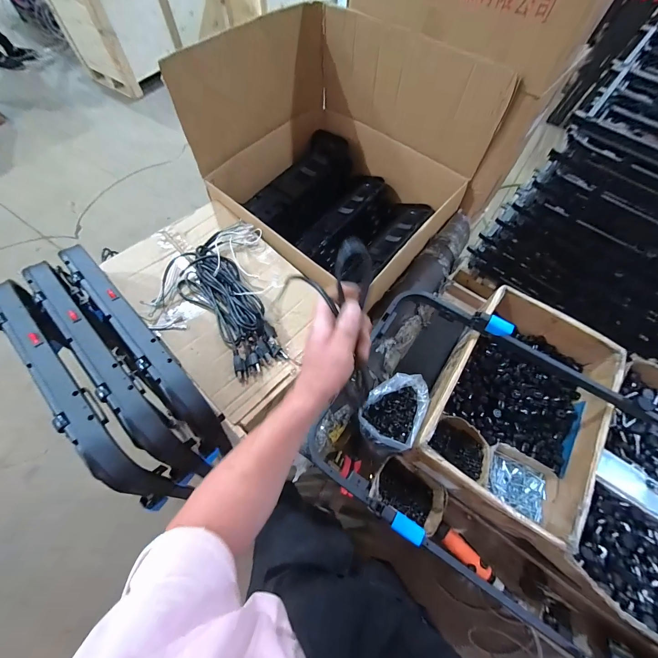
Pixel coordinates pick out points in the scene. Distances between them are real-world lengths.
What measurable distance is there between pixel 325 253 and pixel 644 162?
1.15 m

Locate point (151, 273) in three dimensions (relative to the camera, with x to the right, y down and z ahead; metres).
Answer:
(-0.444, -0.139, 0.747)

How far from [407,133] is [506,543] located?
1.16m

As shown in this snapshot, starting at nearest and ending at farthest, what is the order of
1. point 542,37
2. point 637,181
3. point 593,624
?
point 542,37
point 593,624
point 637,181

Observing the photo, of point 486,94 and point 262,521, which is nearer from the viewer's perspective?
point 262,521

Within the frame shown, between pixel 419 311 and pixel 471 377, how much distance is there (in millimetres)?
252

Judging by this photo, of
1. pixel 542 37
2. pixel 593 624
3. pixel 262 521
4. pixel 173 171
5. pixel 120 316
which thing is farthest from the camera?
pixel 173 171

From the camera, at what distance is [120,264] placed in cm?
73.2

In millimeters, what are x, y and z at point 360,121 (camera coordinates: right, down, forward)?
(103, -673, 972)

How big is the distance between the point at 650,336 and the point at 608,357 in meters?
1.47

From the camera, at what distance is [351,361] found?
1.242ft

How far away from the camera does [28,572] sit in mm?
1272

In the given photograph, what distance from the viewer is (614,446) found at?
806mm

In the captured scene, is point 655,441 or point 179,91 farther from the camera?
point 655,441

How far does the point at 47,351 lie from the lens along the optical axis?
0.49 m

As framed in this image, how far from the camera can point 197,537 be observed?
323mm

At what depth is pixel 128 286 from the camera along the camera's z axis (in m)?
0.70

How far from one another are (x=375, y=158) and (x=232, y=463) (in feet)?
3.42

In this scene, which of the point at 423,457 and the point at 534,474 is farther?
the point at 534,474

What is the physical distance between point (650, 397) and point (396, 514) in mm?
855

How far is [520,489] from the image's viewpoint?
73.8cm

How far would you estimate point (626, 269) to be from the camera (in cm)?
132.7

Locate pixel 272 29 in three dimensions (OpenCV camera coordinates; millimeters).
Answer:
(-143, -761, 761)
